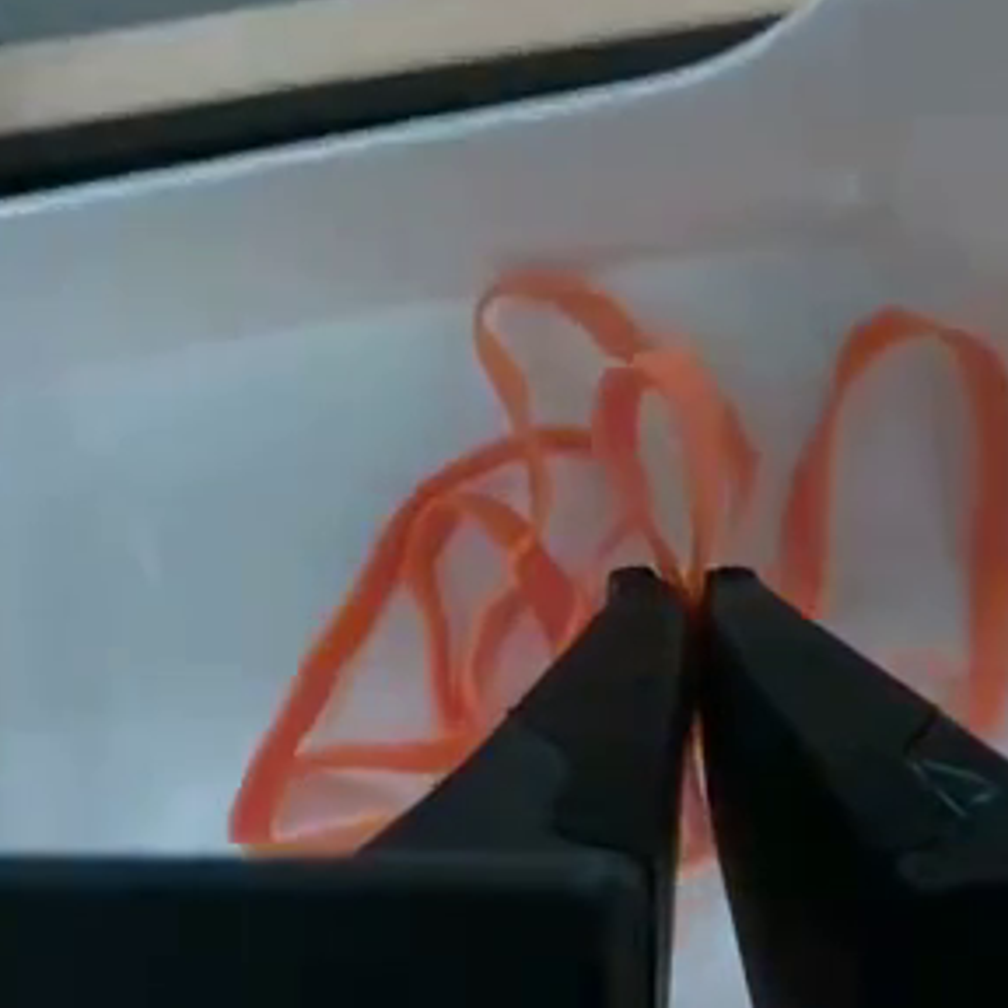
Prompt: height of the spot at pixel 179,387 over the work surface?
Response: roughly 0 mm

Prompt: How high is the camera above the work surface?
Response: roughly 168 mm

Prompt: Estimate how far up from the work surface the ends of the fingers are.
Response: roughly 57 mm

